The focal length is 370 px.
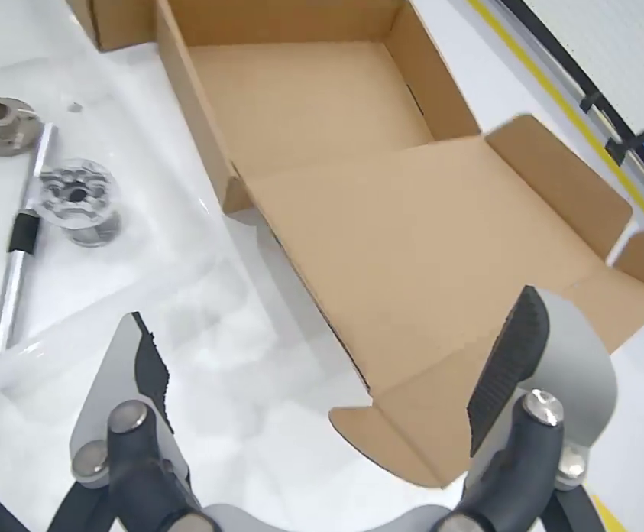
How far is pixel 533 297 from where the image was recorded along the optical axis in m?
0.090

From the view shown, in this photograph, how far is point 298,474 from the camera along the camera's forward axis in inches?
12.50

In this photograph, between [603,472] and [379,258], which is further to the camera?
[603,472]

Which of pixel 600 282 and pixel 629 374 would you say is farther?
pixel 629 374

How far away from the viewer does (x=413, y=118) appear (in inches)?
19.10

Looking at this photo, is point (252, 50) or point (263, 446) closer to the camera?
point (263, 446)

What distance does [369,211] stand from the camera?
0.326 m

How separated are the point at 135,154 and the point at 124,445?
0.336 m

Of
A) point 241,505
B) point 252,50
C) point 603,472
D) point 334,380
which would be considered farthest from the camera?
point 603,472

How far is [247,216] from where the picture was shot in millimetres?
373

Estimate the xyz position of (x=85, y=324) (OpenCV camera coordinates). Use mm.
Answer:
(-185, 46, 298)

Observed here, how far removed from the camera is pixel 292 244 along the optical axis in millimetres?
285

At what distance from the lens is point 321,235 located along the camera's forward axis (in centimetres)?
29.8

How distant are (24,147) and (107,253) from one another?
0.379 ft

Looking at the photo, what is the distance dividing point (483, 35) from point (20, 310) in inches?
69.35

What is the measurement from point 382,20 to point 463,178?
0.262 metres

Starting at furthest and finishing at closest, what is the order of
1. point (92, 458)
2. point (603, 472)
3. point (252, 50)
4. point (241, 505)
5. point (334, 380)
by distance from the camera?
point (603, 472) > point (252, 50) > point (334, 380) > point (241, 505) > point (92, 458)

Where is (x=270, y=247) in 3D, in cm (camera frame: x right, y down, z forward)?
(-5.2, -1.7, 37.2)

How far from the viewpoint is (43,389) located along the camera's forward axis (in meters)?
0.276

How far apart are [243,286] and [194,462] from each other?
0.148 metres

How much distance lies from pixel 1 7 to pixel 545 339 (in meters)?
0.515

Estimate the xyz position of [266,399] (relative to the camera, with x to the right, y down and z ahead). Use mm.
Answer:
(-49, 117, 327)

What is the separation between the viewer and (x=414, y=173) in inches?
14.43
